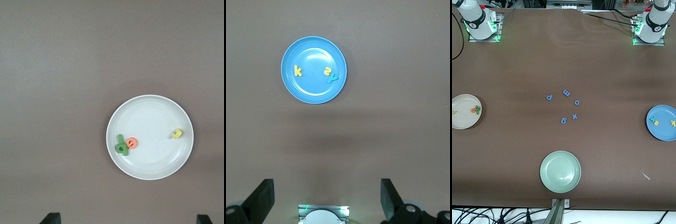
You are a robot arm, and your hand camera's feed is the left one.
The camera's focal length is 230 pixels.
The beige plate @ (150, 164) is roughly 199 mm across.
